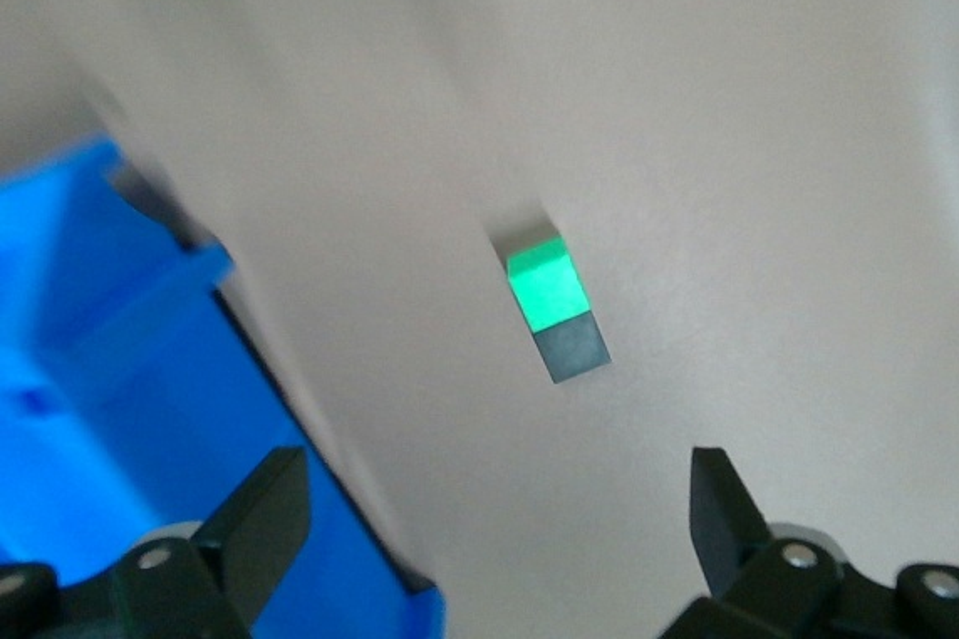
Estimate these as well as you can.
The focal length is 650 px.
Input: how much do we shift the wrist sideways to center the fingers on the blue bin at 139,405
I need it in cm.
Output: Estimate: 15.2cm to the left.
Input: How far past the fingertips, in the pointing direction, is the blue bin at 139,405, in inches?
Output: I'd say 3.8in.
